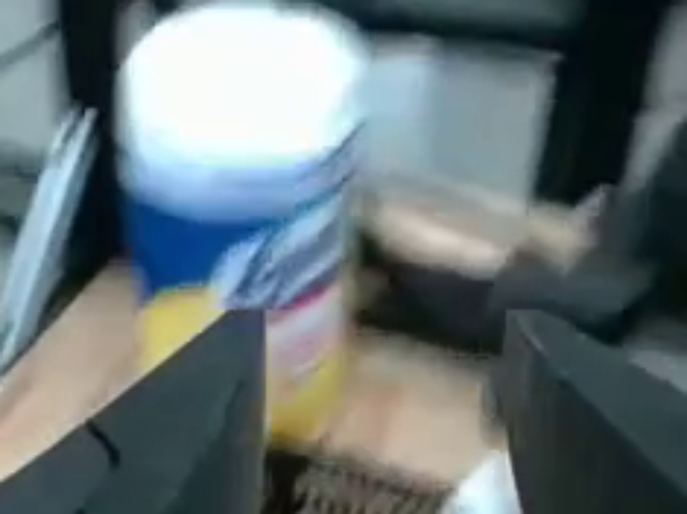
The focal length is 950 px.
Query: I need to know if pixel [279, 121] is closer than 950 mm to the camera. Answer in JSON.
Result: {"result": true}
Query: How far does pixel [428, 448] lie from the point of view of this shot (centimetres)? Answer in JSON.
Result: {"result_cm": 51.3}
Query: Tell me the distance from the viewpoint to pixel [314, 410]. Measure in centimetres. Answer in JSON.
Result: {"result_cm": 47.9}
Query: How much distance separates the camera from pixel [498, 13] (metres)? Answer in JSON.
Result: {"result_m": 0.860}
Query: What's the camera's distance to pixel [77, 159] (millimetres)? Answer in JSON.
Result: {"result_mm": 566}
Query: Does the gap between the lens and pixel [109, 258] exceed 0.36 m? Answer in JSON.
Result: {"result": true}
